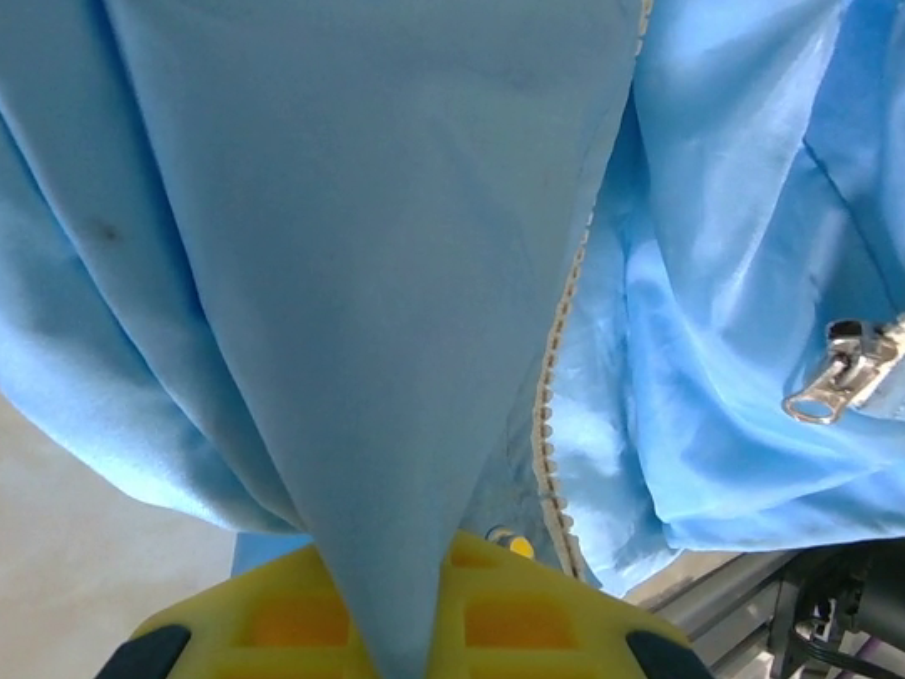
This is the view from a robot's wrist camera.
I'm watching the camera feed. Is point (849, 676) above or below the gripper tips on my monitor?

below

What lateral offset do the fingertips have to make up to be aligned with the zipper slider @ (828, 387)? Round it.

right by 0.09 m

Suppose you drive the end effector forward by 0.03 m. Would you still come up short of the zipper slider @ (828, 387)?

yes

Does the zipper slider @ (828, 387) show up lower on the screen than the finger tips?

no

